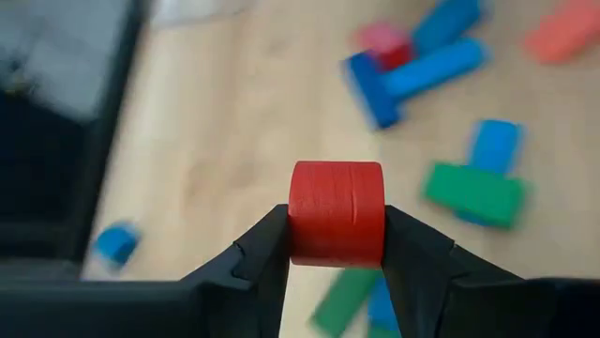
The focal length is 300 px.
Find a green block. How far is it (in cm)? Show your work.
Position in the image: (467, 189)
Opposite edges: (469, 211), (480, 170)
Size in pixels = √((480 - 469)² + (211 - 170)²) = 42 px
Physical size ≈ 2.9 cm
Depth = focal length · physical size / size in pixels = 300 · 2.9 / 42 = 20.7 cm
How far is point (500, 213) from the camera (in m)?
0.183
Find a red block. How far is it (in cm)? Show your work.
Position in the image: (384, 40)
Opposite edges: (373, 57), (400, 30)
Size in pixels = √((400 - 373)² + (57 - 30)²) = 38 px
Physical size ≈ 3.2 cm
Depth = focal length · physical size / size in pixels = 300 · 3.2 / 38 = 25.3 cm
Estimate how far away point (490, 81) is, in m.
0.241
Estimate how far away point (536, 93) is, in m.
0.229
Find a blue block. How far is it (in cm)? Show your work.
Position in the image: (461, 56)
Opposite edges: (387, 90), (483, 47)
Size in pixels = √((483 - 387)² + (90 - 47)²) = 105 px
Physical size ≈ 8.0 cm
Depth = focal length · physical size / size in pixels = 300 · 8.0 / 105 = 22.9 cm
